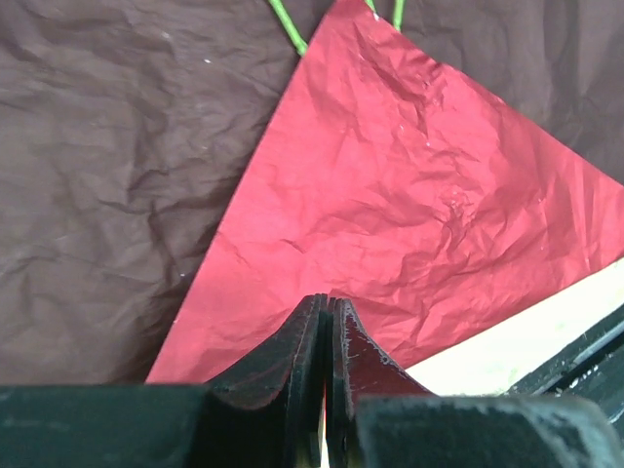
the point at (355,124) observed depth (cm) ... 23.3
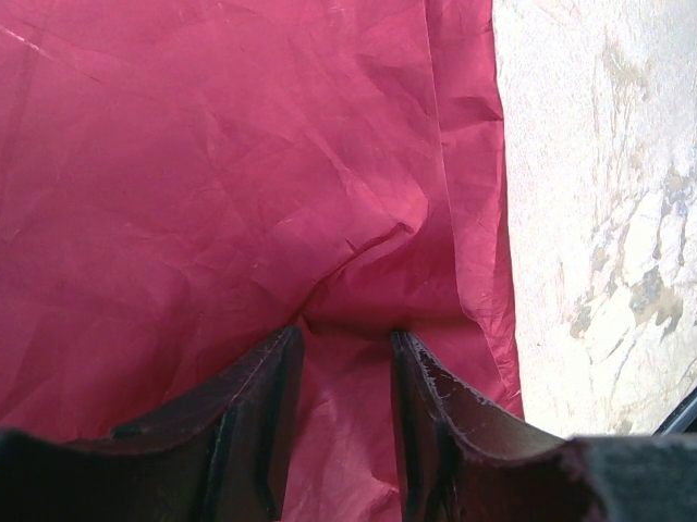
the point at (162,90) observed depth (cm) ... 11.9
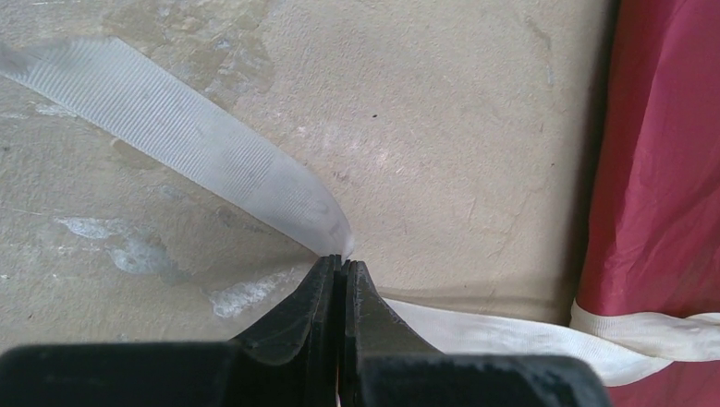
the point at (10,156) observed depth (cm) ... 11.4
